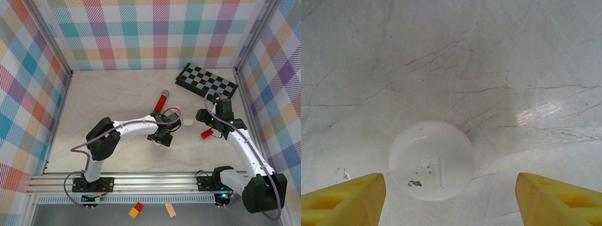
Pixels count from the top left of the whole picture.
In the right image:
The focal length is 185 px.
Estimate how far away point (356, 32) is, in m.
0.10
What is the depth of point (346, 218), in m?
0.06
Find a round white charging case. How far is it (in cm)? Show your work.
Location: (431, 160)
Edge pixels: (388, 155), (474, 166)
Size in the image = sqrt((474 - 388)^2 + (166 - 155)^2) = 87 px
Real size ≈ 4.9 cm
Distance from the camera = focal length * real size / size in the image = 185 * 4.9 / 87 = 10.4 cm
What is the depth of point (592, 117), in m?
0.11
